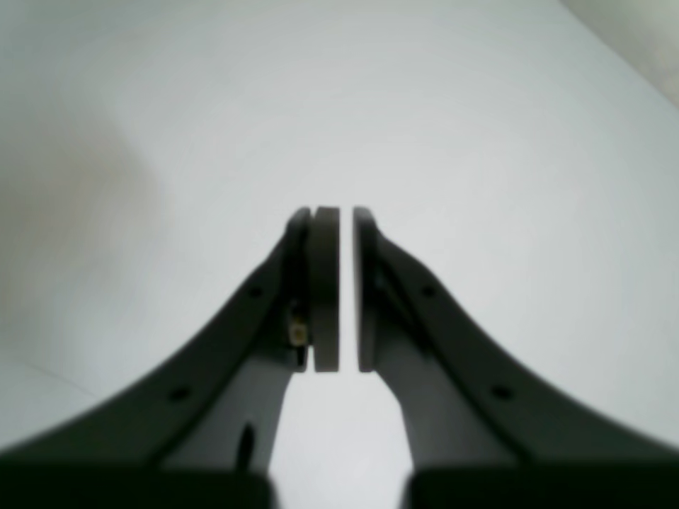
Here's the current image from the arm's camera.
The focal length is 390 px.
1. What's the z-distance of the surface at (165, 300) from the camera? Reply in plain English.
The surface at (165, 300) appears at a camera distance of 23.6 centimeters.
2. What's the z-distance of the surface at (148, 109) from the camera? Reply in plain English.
The surface at (148, 109) appears at a camera distance of 26.2 centimeters.
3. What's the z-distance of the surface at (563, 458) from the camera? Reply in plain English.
The surface at (563, 458) appears at a camera distance of 4.7 centimeters.
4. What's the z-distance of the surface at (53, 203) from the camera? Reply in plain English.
The surface at (53, 203) appears at a camera distance of 22.9 centimeters.
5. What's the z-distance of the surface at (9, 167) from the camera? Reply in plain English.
The surface at (9, 167) appears at a camera distance of 22.6 centimeters.
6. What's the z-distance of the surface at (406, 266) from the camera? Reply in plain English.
The surface at (406, 266) appears at a camera distance of 9.0 centimeters.
